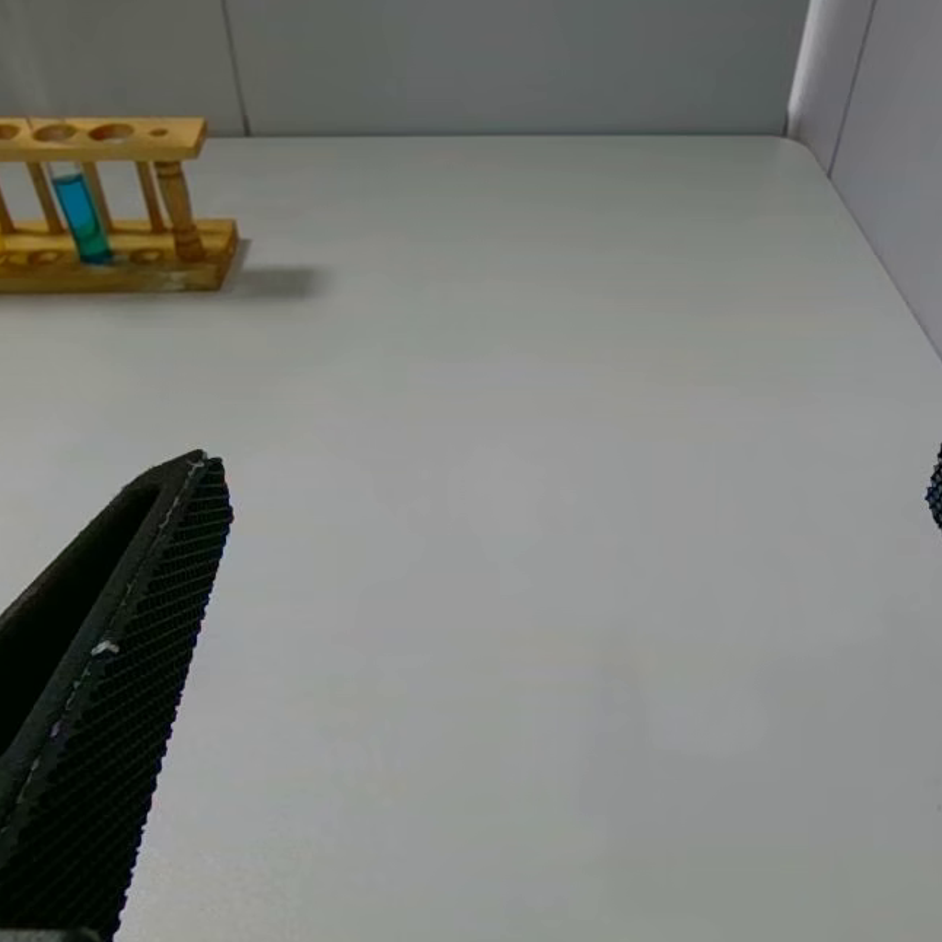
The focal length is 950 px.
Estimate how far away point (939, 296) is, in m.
0.559
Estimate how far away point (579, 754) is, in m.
0.315
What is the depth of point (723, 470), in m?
0.459
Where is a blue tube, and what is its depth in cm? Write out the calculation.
Pixel: (75, 199)
Opposite edges: (67, 176), (99, 263)
Size in pixels = √((99 - 67)² + (263 - 176)²) = 93 px
Real size ≈ 5.1 cm
Distance from the camera = focal length × real size / size in pixels = 950 × 5.1 / 93 = 52.1 cm
